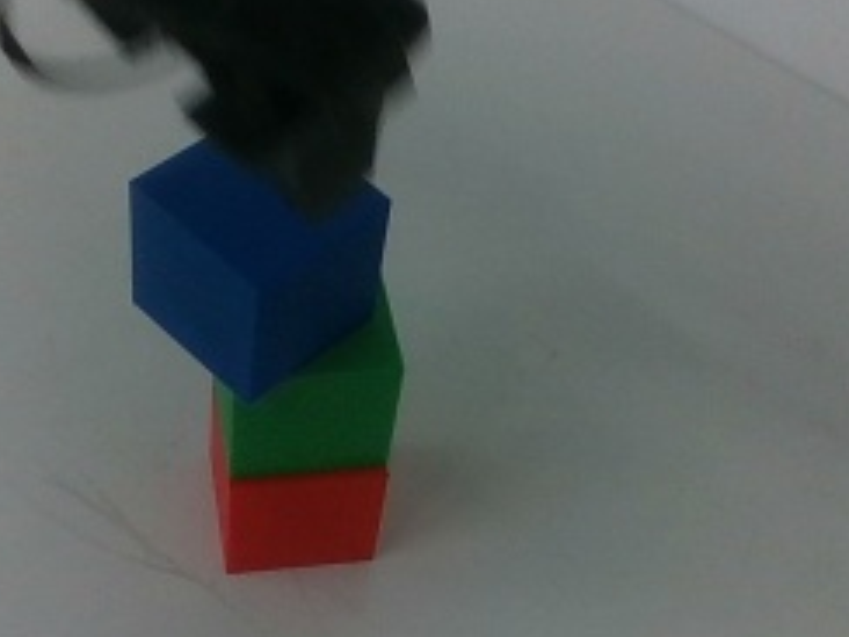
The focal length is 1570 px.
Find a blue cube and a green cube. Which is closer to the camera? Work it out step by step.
Blue cube: pixel (255, 273), depth ≈ 41.0 cm
Green cube: pixel (314, 426), depth ≈ 47.0 cm
Compare the depths: 41.0 < 47.0
Closer: blue cube
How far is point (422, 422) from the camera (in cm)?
56.4
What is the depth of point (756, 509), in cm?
55.9
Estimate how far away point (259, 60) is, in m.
0.318
